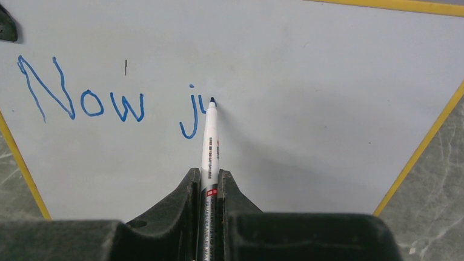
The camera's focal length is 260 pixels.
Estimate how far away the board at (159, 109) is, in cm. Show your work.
True span: about 34.0 cm
Opposite edges: (0, 109), (442, 109)
Span in pixels = 442 - 0 = 442 px
Distance from the camera = focal length * true span / span in pixels = 260 * 34.0 / 442 = 20.0 cm
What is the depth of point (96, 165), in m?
0.23
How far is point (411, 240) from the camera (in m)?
0.36
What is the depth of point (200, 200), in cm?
12.6
